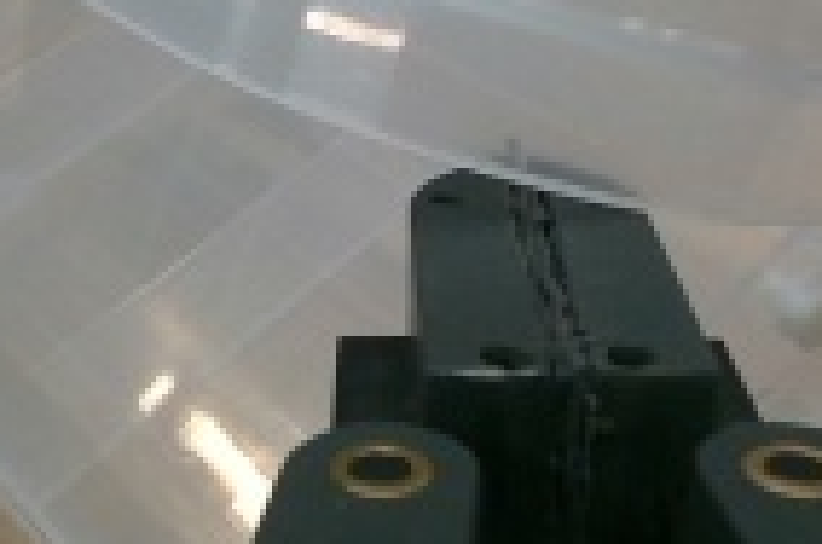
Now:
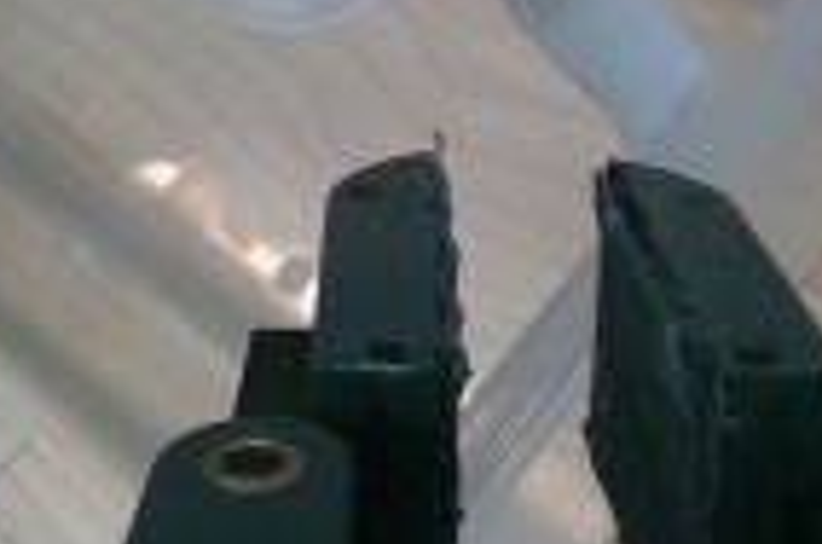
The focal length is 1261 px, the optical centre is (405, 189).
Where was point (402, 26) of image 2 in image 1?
hidden
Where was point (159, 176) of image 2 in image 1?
out of view
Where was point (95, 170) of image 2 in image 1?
out of view
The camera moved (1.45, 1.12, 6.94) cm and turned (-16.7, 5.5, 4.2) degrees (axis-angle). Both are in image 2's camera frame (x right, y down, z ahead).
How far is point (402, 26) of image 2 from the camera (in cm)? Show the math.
Same point in image 1: hidden, so can't triangulate
Depth by eye ≈ 25.8 cm
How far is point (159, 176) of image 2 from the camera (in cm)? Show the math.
Same point in image 1: out of view, so can't triangulate
Depth by eye ≈ 25.0 cm
